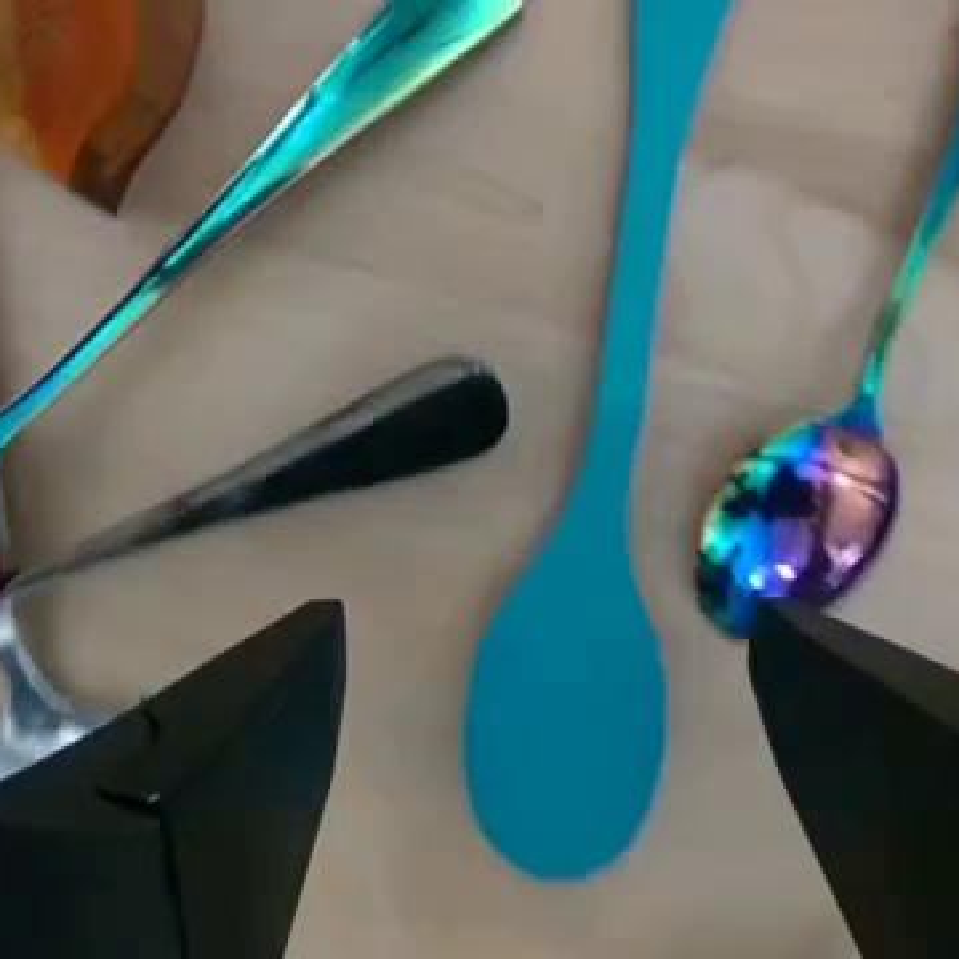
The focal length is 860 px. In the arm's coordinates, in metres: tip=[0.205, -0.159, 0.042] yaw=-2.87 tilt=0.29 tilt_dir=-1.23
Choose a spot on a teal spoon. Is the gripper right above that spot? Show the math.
Teal spoon: pixel (632, 400)
Where the gripper would land: (526, 569)
Gap right in the image ≈ 0.019 m
Gap up in the image ≈ 0.030 m
Image right, in the arm's axes = (cos(yaw), sin(yaw)) = (cos(-2.87), sin(-2.87)) = (-0.963, -0.268)
Image up, in the arm's axes = (-sin(yaw), cos(yaw)) = (0.268, -0.963)
Move = gap right * image right + gap up * image up = 0.019 * (-0.963, -0.268) + 0.030 * (0.268, -0.963) = (-0.010, -0.034) m
Goal = tip + move = (0.205, -0.159) + (-0.010, -0.034) = (0.195, -0.193) m
Distance to move = sqrt((-0.010)^2 + (-0.034)^2) = 0.035 m
Lined up (within 0.02 m)? 0.035 >= 0.02, so no
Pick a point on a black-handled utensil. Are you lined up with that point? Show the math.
Black-handled utensil: pixel (275, 480)
Where the gripper would land: (526, 569)
Gap right in the image ≈ -0.045 m
Gap up in the image ≈ 0.017 m
Image right, in the arm's axes = (cos(yaw), sin(yaw)) = (cos(-2.87), sin(-2.87)) = (-0.963, -0.268)
Image up, in the arm's axes = (-sin(yaw), cos(yaw)) = (0.268, -0.963)
Move = gap right * image right + gap up * image up = -0.045 * (-0.963, -0.268) + 0.017 * (0.268, -0.963) = (0.048, -0.004) m
Goal = tip + move = (0.205, -0.159) + (0.048, -0.004) = (0.253, -0.163) m
Distance to move = sqrt(0.048^2 + (-0.004)^2) = 0.048 m
Lined up (within 0.02 m)? 0.048 >= 0.02, so no
